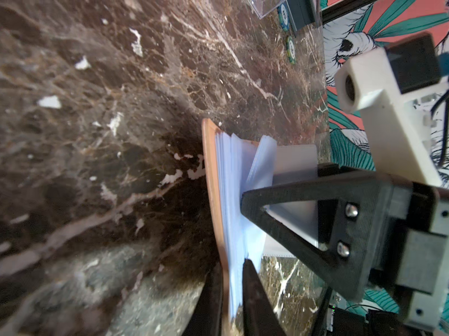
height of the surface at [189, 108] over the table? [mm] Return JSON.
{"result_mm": 0}
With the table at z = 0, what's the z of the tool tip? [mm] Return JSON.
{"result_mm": 35}
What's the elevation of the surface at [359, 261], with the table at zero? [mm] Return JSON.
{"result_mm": 87}
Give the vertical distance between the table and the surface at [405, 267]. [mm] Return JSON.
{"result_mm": 106}
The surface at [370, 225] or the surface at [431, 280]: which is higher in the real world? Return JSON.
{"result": "surface at [431, 280]"}
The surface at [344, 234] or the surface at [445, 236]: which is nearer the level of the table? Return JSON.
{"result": "surface at [344, 234]"}
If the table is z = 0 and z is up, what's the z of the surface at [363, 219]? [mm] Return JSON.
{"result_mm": 90}
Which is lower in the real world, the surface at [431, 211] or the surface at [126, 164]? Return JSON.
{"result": "surface at [126, 164]"}
